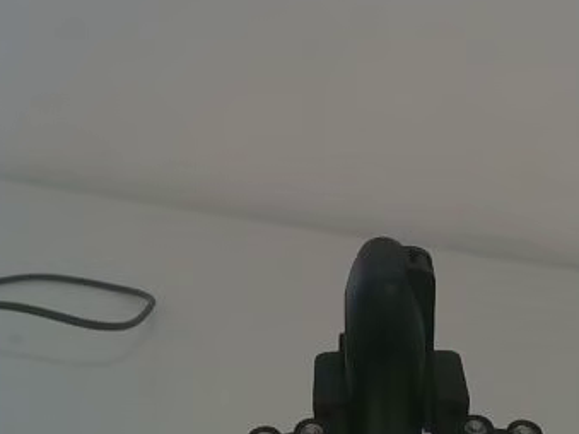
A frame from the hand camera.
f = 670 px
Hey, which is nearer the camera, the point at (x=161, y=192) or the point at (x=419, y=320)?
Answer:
The point at (x=419, y=320) is closest.
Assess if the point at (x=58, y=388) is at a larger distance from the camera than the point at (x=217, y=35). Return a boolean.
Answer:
False
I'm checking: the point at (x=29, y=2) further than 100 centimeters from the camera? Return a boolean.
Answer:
False
